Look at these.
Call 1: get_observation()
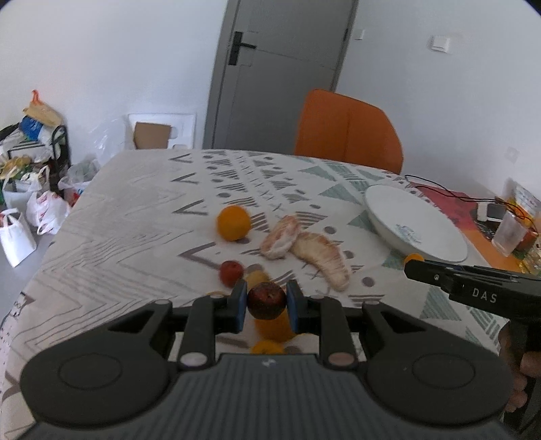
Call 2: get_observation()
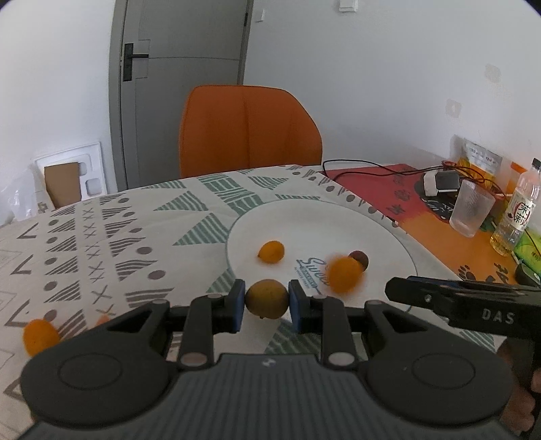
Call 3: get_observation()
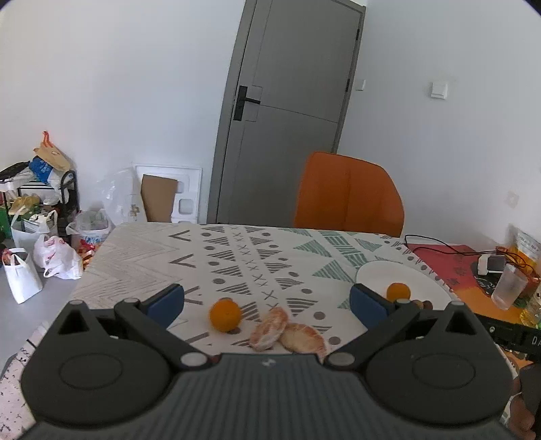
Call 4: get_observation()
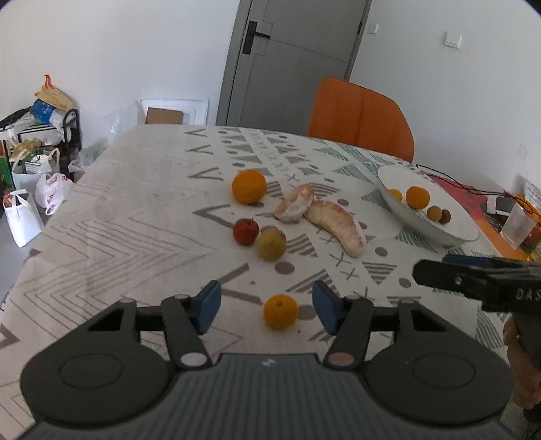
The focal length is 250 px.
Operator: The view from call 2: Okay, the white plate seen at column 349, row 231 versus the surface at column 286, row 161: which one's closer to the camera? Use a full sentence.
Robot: In the comparison between the white plate seen at column 349, row 231 and the surface at column 286, row 161, the closer to the camera is the white plate seen at column 349, row 231.
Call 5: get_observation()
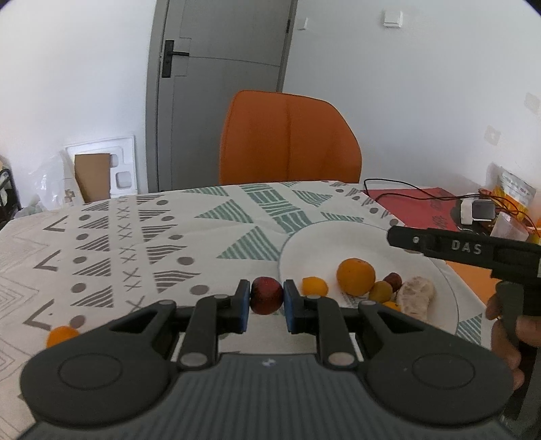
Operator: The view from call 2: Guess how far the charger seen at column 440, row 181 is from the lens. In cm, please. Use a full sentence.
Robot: Judging by eye, the charger seen at column 440, row 181 is 52.2 centimetres from the camera.
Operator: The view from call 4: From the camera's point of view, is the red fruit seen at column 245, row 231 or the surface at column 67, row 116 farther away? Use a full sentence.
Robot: Of the two, the surface at column 67, row 116 and the red fruit seen at column 245, row 231, the farther is the surface at column 67, row 116.
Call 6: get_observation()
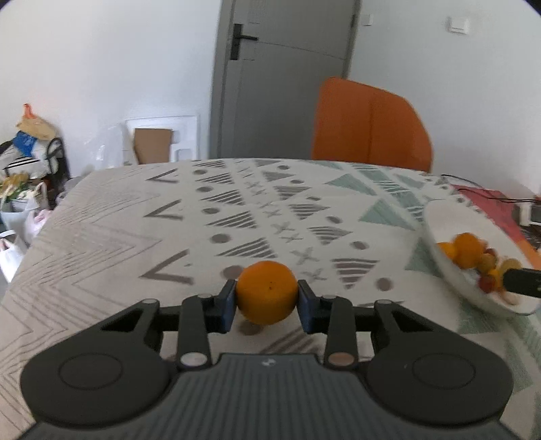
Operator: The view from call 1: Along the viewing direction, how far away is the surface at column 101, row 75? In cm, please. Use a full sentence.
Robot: The z-distance from the camera to the surface at column 101, row 75 is 111.0 centimetres.
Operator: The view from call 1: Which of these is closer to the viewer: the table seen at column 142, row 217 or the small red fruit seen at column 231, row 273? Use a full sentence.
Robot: Of the two, the table seen at column 142, row 217 and the small red fruit seen at column 231, row 273, the one nearest the camera is the small red fruit.
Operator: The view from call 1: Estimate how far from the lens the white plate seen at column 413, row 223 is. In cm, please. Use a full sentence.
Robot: Measured from the camera, the white plate seen at column 413, row 223 is 40.5 centimetres away.
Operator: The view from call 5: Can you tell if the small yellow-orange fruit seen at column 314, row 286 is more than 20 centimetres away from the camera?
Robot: yes
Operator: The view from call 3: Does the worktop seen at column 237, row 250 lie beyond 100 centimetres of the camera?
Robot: no
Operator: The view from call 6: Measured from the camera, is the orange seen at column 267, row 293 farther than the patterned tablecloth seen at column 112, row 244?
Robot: no
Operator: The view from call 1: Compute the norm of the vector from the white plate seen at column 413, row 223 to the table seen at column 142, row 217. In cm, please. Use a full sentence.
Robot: The Euclidean distance from the white plate seen at column 413, row 223 to the table seen at column 142, row 217 measures 43.4 centimetres.
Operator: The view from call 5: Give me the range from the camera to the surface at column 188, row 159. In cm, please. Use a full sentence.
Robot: The surface at column 188, row 159 appears at a camera distance of 153.4 centimetres.
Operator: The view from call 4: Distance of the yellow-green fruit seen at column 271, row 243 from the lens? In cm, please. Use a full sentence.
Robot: Along the camera's viewing axis, the yellow-green fruit seen at column 271, row 243 is 21.4 centimetres out.
